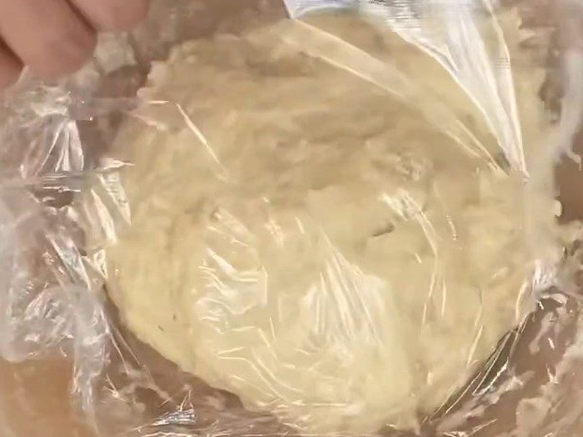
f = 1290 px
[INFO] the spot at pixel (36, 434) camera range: 42 centimetres
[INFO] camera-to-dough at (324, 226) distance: 41 centimetres
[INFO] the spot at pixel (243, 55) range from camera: 44 centimetres
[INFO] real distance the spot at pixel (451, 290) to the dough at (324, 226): 5 centimetres
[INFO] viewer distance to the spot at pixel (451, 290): 42 centimetres
